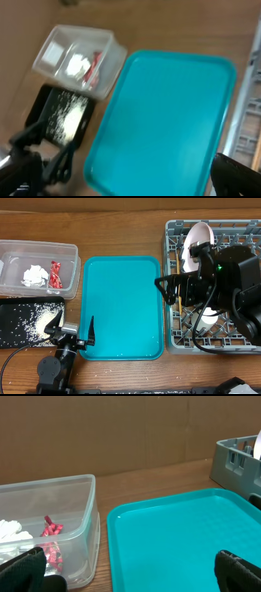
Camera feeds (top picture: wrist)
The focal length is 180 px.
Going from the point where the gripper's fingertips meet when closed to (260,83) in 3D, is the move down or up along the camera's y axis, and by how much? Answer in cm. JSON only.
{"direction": "up", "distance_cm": 6.5}

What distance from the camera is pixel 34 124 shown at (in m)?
0.385

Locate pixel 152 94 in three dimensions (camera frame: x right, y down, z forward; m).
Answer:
(0.061, -0.010, 0.484)

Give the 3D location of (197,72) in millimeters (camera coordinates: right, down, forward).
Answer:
(167, -63, 446)

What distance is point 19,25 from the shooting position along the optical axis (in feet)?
2.656

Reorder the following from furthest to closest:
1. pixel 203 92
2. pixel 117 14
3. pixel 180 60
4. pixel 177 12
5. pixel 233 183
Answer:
pixel 117 14, pixel 177 12, pixel 180 60, pixel 203 92, pixel 233 183

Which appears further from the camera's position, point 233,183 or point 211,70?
point 211,70

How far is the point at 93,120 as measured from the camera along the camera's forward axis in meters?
0.556

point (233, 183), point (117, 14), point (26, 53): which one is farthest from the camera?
point (26, 53)

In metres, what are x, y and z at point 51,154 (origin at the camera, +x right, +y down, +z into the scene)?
(-0.269, 0.193, 0.591)

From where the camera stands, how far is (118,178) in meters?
0.450

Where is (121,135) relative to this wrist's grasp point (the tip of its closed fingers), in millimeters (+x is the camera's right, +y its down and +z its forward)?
(-23, 69, 394)

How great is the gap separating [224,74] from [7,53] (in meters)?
0.883

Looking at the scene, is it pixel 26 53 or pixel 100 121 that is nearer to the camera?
pixel 100 121

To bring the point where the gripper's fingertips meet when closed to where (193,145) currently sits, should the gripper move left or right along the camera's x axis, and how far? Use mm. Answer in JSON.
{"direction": "right", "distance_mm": 143}

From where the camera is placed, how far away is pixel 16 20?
0.796m

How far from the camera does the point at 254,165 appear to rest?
0.324m

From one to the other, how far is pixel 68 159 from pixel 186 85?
32.2 cm

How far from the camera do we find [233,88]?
1.280 ft

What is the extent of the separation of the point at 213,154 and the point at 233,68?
19.3 centimetres

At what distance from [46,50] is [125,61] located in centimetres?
32.5

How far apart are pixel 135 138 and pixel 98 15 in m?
0.543

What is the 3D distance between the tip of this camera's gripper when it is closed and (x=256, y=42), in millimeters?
339

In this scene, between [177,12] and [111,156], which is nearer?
[111,156]

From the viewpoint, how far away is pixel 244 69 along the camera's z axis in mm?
398

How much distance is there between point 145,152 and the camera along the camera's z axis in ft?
1.445

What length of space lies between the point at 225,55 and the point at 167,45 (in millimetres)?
160
